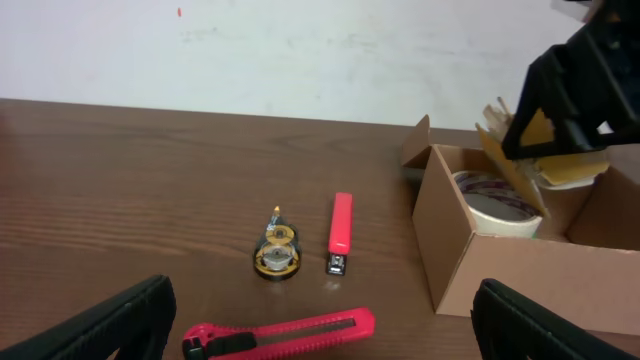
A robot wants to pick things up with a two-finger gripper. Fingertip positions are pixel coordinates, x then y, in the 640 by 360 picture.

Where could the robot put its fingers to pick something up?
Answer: [[320, 232], [358, 237]]

